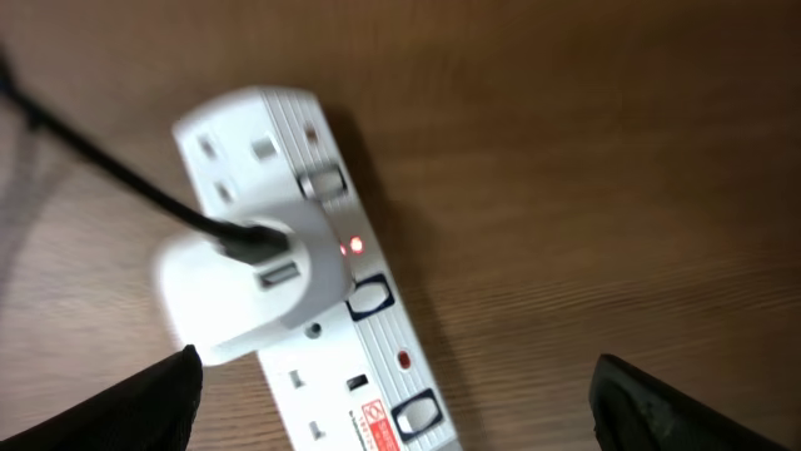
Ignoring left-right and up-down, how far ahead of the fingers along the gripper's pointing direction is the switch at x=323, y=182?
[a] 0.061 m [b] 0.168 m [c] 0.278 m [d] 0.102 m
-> [d] 0.102 m
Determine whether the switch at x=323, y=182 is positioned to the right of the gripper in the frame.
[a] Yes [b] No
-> [b] No
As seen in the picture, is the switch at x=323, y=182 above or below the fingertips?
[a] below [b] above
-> [b] above
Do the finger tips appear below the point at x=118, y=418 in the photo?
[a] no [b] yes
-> [a] no
